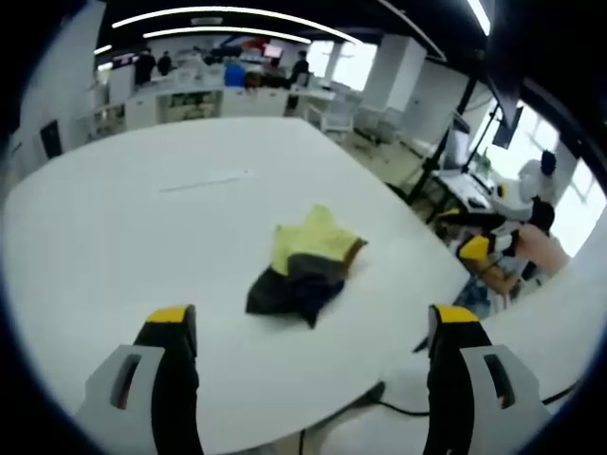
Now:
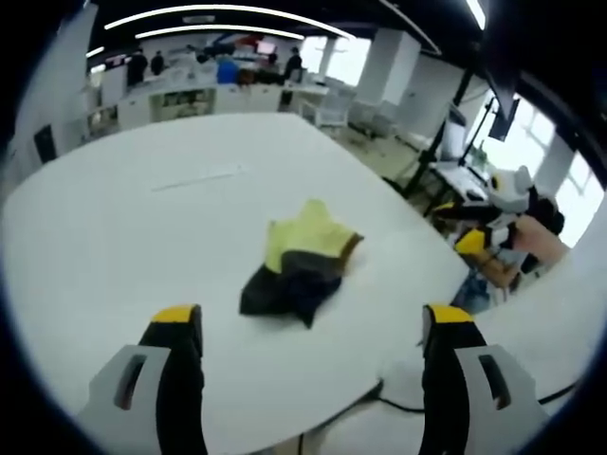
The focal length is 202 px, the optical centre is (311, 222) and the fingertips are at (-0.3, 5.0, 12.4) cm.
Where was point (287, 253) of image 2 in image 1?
[293, 256]
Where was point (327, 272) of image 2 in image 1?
[331, 276]
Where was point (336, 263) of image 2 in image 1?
[339, 267]
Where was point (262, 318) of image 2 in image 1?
[266, 318]
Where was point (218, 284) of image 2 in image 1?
[220, 285]
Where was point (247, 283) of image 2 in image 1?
[253, 284]
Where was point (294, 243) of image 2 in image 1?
[300, 246]
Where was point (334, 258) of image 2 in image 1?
[338, 262]
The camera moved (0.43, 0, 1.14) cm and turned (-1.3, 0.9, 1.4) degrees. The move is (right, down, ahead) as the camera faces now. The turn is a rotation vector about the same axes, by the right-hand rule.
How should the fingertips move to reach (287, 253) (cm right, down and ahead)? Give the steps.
In image 1: (293, 256)
Lens distortion: small
With the camera's turn undone = (293, 256) rotated by (1.3, -0.9, -1.4) degrees = (291, 252)
Shift in x = 291 - 287 = 4 px, too small to triangulate
Depth by eye ~ 27.4 cm
Right of the camera = (x - centre x) * depth / focal length = (287 - 311) * 27.4 / 202 = -3.3 cm
Down from the camera = (y - centre y) * depth / focal length = (253 - 222) * 27.4 / 202 = 4.2 cm
From the fingertips = (right, down, depth) - fingertips = (-3.3, 4.2, 27.4) - (-0.3, 5.0, 12.4) = (-3.0, -0.8, 15.0) cm
Would closing now pinch that exact spot? no
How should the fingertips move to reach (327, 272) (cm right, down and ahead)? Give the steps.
In image 1: (331, 276)
Lens distortion: small
With the camera's turn undone = (331, 276) rotated by (1.3, -0.9, -1.4) degrees = (329, 271)
Shift in x = 329 - 327 = 2 px, too small to triangulate
Depth by eye ~ 27.6 cm
Right of the camera ~ 2.3 cm
Down from the camera ~ 7.1 cm
From the fingertips = (right, down, depth) - fingertips = (2.3, 7.1, 27.6) - (-0.3, 5.0, 12.4) = (2.6, 2.1, 15.2) cm
Would closing now pinch that exact spot? no
